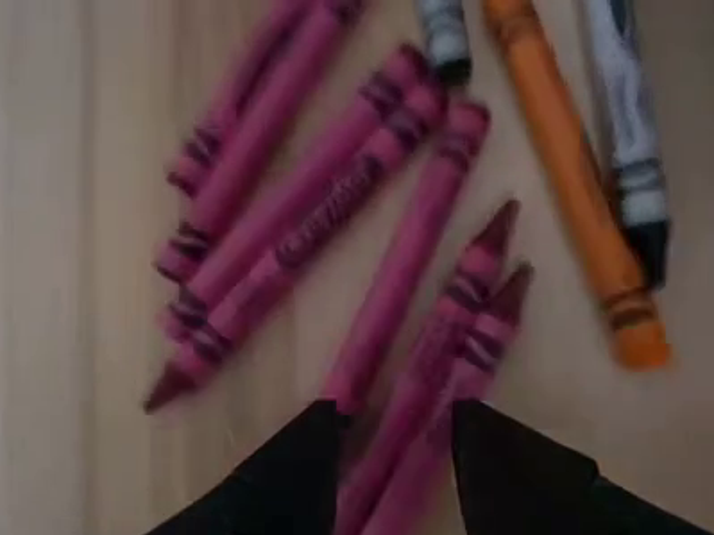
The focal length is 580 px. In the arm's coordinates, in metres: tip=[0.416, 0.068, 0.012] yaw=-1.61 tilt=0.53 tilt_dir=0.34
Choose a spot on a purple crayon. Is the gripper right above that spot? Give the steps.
Purple crayon: pixel (408, 417)
Where the gripper would land: (410, 427)
Offset right in the image ≈ 0.000 m
Offset up in the image ≈ 0.002 m
Image right, in the arm's axes = (cos(yaw), sin(yaw)) = (cos(-1.61), sin(-1.61)) = (-0.039, -0.999)
Image up, in the arm's axes = (-sin(yaw), cos(yaw)) = (0.999, -0.039)
Move = offset right × image right + offset up × image up = 0.000 × (-0.039, -0.999) + 0.002 × (0.999, -0.039) = (0.002, 0.000) m
Goal = tip + move = (0.416, 0.068) + (0.002, 0.000) = (0.418, 0.068) m
Length of the move = √(0.002² + 0.000²) = 0.002 m
Lined up (within 0.02 m)? 0.002 < 0.02, so yes
